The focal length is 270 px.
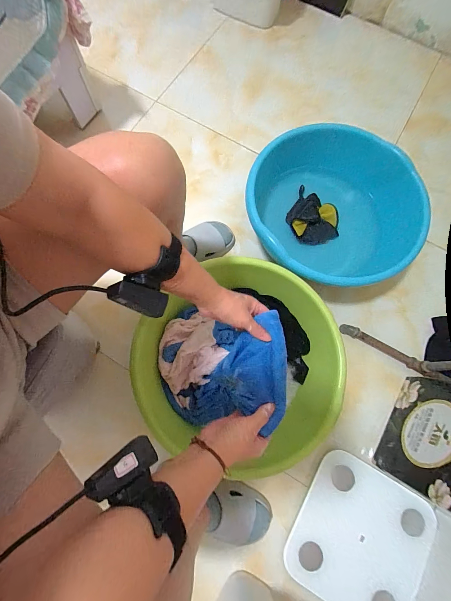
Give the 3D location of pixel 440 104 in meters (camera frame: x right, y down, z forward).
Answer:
(0.771, -0.712, 0.990)

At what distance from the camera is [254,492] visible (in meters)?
0.658

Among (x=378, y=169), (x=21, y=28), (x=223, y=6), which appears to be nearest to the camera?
(x=21, y=28)

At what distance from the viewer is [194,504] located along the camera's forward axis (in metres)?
0.295

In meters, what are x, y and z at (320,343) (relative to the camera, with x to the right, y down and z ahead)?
(0.220, 0.099, 0.648)

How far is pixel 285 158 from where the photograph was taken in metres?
0.775

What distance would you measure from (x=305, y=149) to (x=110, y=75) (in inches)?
29.89

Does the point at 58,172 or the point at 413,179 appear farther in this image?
the point at 413,179

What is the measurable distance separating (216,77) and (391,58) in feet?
2.152

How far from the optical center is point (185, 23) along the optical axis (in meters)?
1.102

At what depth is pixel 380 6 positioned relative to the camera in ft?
3.352

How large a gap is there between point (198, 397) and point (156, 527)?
36.4cm

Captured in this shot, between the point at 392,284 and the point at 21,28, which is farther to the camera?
the point at 392,284

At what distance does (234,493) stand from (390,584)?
390 mm

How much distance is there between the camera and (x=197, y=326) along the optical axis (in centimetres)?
66.9

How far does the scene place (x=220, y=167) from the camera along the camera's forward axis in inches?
34.29

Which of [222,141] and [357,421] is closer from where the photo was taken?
[357,421]

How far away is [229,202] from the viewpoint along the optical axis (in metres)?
0.836

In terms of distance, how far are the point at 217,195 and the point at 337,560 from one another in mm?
990

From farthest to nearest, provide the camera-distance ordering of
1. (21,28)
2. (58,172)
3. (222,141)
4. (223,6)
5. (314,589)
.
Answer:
(223,6), (222,141), (314,589), (21,28), (58,172)

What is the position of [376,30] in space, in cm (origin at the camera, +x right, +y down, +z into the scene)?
(58.5, -106.0, 104.5)

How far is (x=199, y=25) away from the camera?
108.7 cm

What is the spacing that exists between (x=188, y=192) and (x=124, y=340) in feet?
1.782
